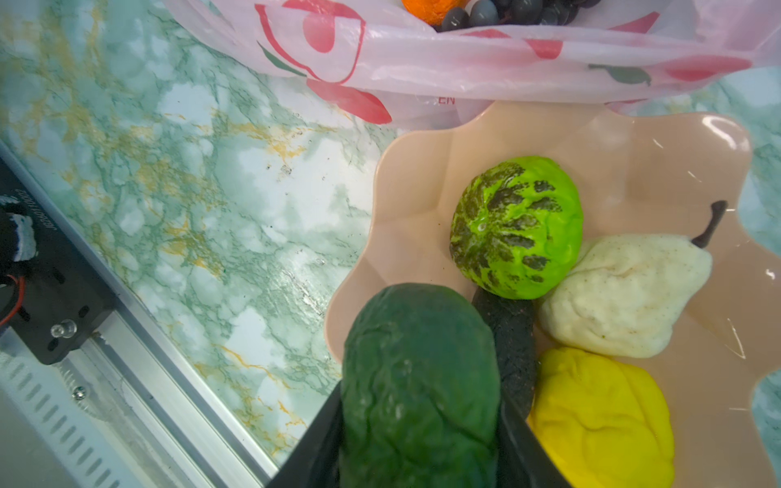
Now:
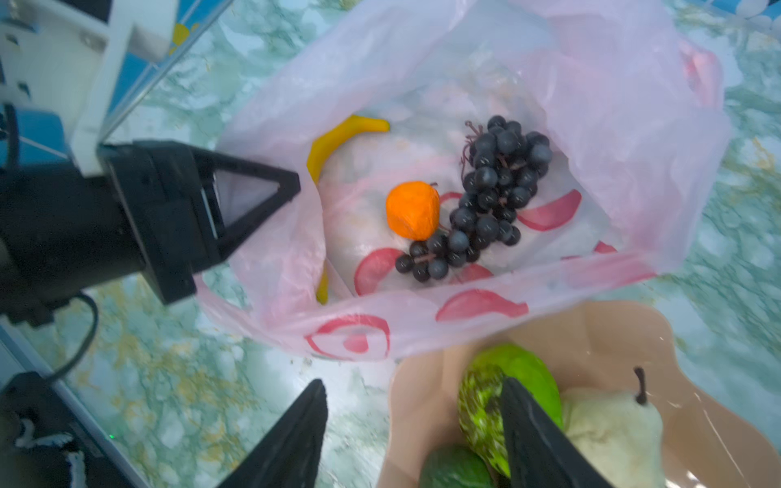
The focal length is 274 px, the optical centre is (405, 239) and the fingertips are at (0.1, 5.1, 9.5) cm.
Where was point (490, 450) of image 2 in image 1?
[486, 255]
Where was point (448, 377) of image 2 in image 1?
[450, 191]
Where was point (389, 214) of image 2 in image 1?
out of view
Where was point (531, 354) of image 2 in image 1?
[557, 164]
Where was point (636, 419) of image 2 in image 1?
[683, 259]
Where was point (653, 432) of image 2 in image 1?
[694, 279]
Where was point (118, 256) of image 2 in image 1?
out of view
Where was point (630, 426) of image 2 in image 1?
[668, 266]
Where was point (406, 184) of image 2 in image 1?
out of view
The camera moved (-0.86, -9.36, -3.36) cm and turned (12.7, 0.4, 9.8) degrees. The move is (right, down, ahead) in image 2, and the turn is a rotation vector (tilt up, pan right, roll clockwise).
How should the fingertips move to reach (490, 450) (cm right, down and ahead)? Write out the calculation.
Match in image 1: (486, 255)
Lens distortion: small, but non-square pixels can throw off triangulation
Estimated depth ≈ 17.3 cm
Right of the camera ≈ 5.3 cm
Down from the camera ≈ 12.5 cm
Offset = (right, down, depth) − fingertips = (5.3, 12.5, 17.3) − (0.1, 5.1, 9.5) = (5.2, 7.4, 7.8) cm
Is that point where the fingertips would close? no
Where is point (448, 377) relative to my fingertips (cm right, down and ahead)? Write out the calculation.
Match in image 1: (450, 191)
Lens distortion: small, but non-square pixels can throw off triangulation
Estimated depth ≈ 21.6 cm
Right of the camera ≈ 3.4 cm
Down from the camera ≈ 10.2 cm
Offset = (right, down, depth) − fingertips = (3.4, 10.2, 21.6) − (0.1, 5.1, 9.5) = (3.3, 5.1, 12.1) cm
Is that point where the fingertips would close? no
